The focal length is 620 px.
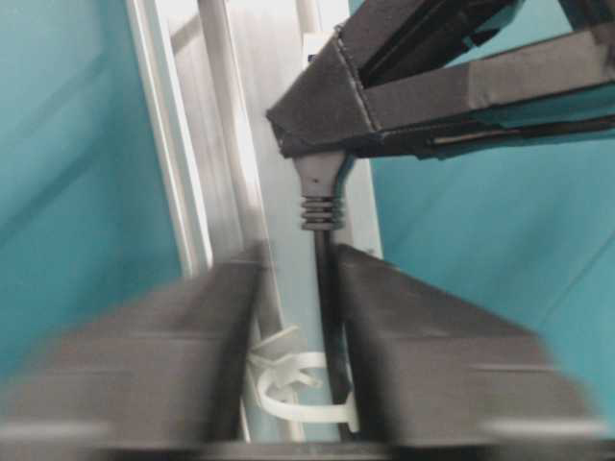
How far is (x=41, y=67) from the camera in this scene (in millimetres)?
175

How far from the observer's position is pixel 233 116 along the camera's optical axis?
0.577 feet

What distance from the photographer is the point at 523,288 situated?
0.934 feet

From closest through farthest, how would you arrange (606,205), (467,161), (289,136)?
1. (289,136)
2. (467,161)
3. (606,205)

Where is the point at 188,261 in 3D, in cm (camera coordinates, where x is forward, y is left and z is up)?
(19.5, 3.6, -0.7)

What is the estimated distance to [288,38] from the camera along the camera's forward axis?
0.594 ft

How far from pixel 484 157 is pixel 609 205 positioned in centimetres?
8.9

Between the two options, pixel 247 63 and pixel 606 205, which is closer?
pixel 247 63

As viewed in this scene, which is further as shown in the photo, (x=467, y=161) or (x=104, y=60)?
(x=467, y=161)

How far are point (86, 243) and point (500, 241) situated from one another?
17.4 cm

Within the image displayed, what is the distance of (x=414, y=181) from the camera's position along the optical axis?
246mm

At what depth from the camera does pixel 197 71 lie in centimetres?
16.8

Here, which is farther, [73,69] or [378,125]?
[73,69]

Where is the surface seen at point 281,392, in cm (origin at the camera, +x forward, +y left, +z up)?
(19.0, 0.7, -4.6)

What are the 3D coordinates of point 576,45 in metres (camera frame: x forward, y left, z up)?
(0.096, -0.042, 0.030)

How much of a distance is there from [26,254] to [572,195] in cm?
23.6

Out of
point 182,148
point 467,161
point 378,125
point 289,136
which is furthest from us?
point 467,161

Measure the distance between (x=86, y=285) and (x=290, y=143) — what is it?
80mm

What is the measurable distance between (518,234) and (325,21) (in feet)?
0.469

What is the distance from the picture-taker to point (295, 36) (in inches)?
7.17

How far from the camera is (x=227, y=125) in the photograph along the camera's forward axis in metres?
0.175

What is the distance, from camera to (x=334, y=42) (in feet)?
0.426

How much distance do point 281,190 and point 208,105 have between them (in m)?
0.033
